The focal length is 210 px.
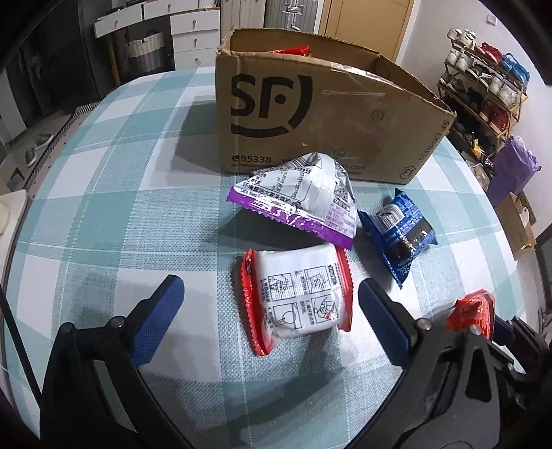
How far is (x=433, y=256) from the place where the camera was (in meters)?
0.15

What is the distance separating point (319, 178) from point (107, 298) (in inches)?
6.39

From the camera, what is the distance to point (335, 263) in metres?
0.12

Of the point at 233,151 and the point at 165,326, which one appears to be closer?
the point at 165,326

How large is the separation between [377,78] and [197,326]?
0.19 m

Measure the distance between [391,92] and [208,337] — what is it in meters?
0.20

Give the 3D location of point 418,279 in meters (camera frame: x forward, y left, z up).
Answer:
(0.137, -0.121, -0.050)

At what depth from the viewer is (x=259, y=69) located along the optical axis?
0.10 metres

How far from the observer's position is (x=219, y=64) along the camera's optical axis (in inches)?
3.87

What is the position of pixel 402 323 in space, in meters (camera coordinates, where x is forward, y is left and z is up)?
(0.064, -0.053, -0.042)

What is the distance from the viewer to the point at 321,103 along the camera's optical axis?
0.393 feet

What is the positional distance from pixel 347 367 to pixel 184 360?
3.95 inches

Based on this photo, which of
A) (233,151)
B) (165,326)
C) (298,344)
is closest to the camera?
(165,326)

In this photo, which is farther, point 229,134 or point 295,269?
point 229,134

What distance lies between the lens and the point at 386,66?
0.18 m

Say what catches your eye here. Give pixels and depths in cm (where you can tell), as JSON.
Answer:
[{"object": "blue pack", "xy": [402, 231], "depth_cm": 12.9}, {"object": "checked table", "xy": [103, 214], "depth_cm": 14.6}, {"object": "open SF cardboard box", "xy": [310, 114], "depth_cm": 12.7}, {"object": "purple bag", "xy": [514, 169]}, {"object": "shoe rack", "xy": [483, 90]}]

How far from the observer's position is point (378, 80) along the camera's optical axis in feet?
0.33

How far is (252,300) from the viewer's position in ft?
0.38
